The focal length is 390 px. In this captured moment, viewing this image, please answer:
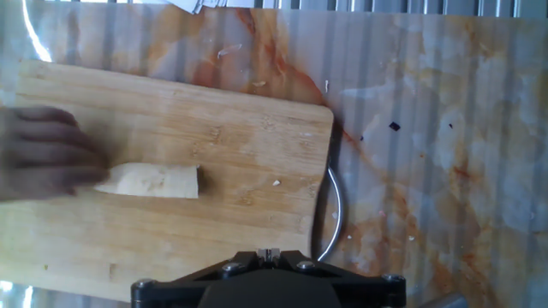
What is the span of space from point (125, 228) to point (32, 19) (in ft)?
0.820

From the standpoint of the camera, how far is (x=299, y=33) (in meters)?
0.424

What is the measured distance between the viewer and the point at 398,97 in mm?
424

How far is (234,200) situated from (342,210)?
116 millimetres

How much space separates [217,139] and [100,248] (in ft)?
0.544

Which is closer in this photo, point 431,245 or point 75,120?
point 75,120

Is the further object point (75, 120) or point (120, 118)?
point (120, 118)

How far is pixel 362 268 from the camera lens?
42.3 centimetres

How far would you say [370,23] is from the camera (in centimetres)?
42.5

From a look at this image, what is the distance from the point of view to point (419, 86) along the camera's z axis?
1.393ft

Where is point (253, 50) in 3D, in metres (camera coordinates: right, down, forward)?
(-0.026, -0.110, 0.423)

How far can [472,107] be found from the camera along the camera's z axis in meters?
0.425

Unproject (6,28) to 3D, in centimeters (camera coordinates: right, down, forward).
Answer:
(-29.5, -13.3, 42.1)

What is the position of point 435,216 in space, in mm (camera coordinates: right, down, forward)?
(173, 72, 424)

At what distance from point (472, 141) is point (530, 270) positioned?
0.510 ft

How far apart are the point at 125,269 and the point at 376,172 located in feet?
0.935

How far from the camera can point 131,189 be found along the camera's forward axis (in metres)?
0.376

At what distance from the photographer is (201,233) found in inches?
15.96

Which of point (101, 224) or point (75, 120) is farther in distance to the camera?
point (101, 224)

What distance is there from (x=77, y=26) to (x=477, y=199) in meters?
0.474

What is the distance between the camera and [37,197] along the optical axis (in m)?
0.333
